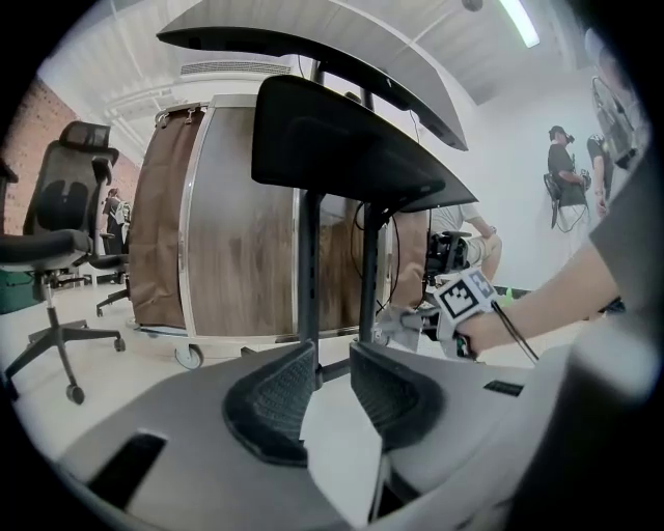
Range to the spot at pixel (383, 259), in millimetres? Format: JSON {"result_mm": 660}
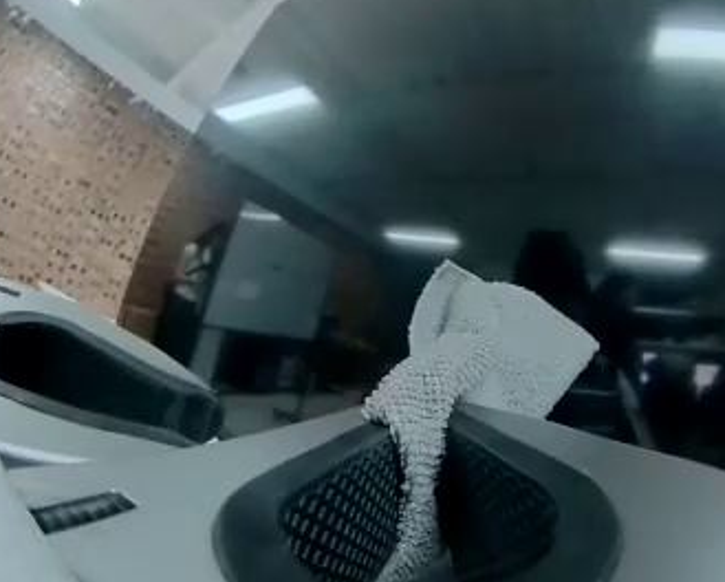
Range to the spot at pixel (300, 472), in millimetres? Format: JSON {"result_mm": 77}
